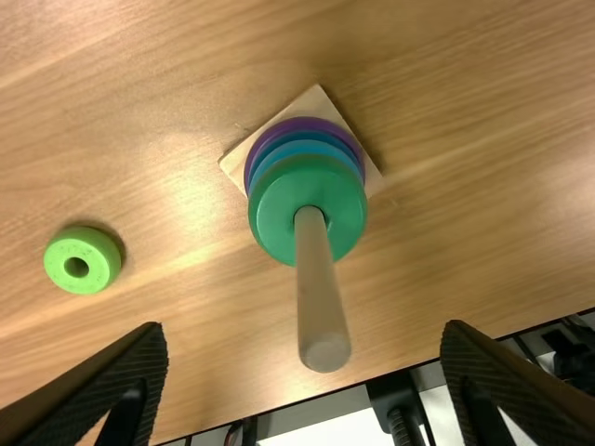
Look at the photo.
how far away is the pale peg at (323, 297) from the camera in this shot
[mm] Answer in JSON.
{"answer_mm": 108}

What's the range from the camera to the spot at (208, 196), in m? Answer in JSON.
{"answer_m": 0.270}

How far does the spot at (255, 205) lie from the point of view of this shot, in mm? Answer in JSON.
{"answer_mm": 174}

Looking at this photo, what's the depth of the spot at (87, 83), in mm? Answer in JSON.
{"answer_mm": 236}

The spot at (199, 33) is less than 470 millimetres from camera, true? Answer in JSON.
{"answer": true}

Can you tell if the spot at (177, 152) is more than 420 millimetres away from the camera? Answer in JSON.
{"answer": false}

